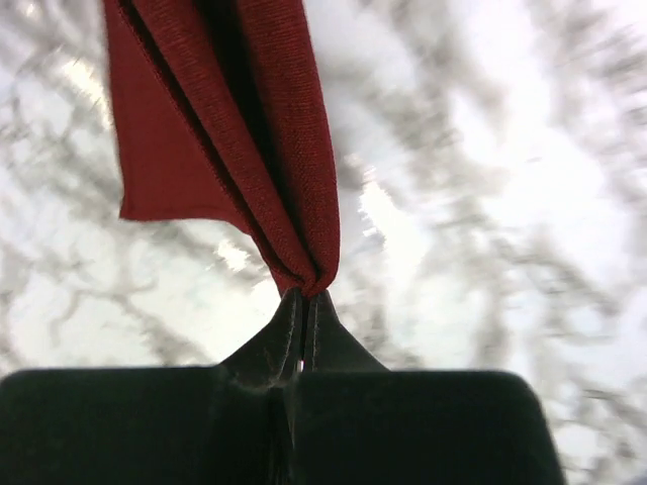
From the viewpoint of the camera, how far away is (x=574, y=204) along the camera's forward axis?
0.990 feet

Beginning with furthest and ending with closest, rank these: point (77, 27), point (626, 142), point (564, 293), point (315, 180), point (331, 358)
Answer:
1. point (564, 293)
2. point (626, 142)
3. point (77, 27)
4. point (315, 180)
5. point (331, 358)

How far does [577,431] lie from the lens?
0.359 metres

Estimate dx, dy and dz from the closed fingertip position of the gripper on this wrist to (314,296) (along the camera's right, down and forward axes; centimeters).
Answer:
(0.2, -0.2, -1.5)

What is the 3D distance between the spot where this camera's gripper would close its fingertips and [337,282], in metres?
0.168

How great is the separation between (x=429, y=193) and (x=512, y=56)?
109 millimetres

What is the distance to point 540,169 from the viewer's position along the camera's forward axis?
29.5 centimetres

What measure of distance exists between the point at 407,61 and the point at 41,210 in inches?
11.49

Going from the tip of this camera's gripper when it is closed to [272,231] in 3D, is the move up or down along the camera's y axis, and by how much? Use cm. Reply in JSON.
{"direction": "up", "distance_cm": 2.4}

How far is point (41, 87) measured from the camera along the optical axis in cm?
27.5

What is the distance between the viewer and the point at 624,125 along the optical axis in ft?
0.942

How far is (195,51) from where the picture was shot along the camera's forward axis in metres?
0.106

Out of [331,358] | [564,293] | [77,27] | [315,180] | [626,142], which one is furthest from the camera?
[564,293]

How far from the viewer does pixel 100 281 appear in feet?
1.030

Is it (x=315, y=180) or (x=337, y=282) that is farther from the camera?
(x=337, y=282)

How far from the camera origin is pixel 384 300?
0.321m

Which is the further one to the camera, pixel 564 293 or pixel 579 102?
pixel 564 293

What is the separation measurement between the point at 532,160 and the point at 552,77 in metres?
0.058

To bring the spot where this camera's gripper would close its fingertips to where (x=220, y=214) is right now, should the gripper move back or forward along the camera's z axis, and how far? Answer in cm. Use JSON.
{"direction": "forward", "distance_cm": 14.8}

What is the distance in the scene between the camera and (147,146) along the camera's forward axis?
279mm

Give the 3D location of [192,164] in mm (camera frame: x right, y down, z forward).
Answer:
(-94, -56, 278)

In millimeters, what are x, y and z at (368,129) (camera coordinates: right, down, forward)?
(30, -83, 285)

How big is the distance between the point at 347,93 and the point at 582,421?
1.160 feet

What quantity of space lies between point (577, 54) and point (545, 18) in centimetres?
3.4

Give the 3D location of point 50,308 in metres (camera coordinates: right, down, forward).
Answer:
(-0.225, 0.052, 0.320)

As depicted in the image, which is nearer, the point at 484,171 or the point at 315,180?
the point at 315,180
